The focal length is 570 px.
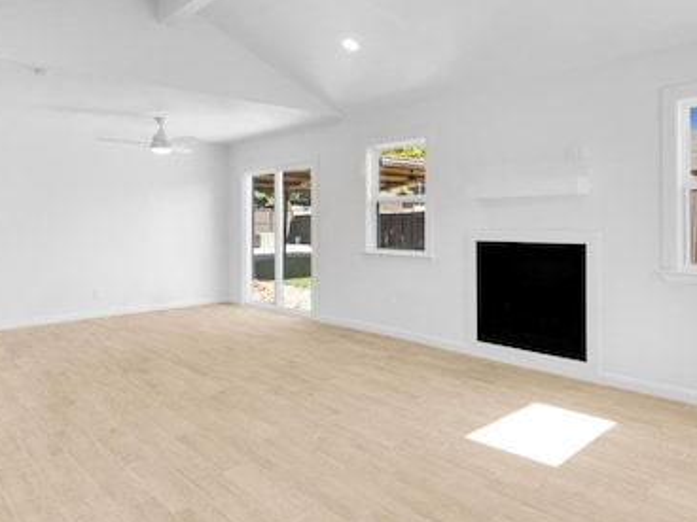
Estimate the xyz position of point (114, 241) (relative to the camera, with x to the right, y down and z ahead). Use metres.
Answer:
(-3.04, -0.29, 7.95)

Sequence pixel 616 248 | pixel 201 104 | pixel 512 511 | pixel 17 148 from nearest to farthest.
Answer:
pixel 512 511 < pixel 616 248 < pixel 201 104 < pixel 17 148

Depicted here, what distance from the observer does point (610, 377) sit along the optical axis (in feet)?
13.6

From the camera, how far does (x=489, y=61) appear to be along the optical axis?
448cm

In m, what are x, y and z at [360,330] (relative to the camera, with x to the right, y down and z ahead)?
(0.17, 0.76, 6.49)

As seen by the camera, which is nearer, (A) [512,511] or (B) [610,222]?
(A) [512,511]

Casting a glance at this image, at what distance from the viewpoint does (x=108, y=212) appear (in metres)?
7.89

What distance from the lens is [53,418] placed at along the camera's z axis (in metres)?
3.90

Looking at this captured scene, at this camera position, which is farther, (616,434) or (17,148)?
(17,148)

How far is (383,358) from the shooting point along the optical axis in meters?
5.22

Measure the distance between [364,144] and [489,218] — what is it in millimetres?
1907

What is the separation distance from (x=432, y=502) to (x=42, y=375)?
3705 millimetres

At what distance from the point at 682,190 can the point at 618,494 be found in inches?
86.2

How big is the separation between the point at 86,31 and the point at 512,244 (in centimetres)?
387

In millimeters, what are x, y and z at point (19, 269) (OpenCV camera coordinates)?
(-3835, 70, 7264)

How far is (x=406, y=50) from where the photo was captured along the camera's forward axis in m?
4.65

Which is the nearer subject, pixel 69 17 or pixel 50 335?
pixel 69 17

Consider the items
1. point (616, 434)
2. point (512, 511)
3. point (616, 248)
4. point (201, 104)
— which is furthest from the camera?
point (201, 104)

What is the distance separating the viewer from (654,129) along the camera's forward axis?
12.3ft

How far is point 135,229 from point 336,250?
3067mm

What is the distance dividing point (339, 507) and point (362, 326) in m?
3.91

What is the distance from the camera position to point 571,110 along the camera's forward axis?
4260 millimetres

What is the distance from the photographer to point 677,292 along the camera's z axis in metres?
3.73
